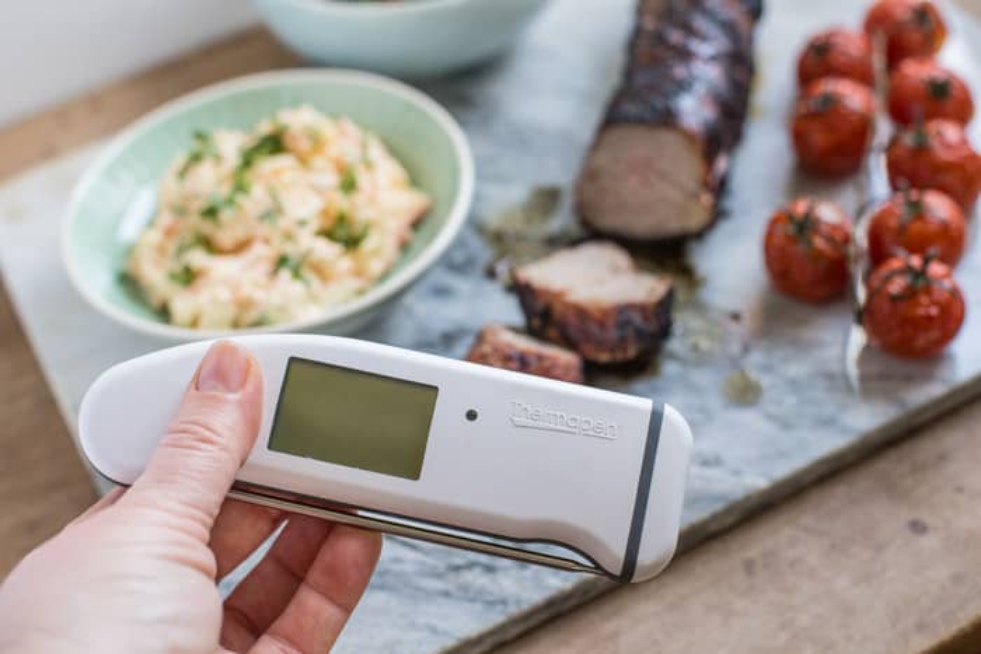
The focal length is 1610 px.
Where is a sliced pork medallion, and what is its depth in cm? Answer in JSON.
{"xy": [596, 303], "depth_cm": 55.1}
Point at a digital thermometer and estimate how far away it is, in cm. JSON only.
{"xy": [428, 448], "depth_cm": 44.5}
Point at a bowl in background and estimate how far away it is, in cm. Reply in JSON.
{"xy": [241, 107], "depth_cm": 64.2}
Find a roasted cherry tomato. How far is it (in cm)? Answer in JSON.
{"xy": [809, 249], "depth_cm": 55.7}
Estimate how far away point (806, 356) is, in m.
0.56
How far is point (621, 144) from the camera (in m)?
0.59
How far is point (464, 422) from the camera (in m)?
0.45
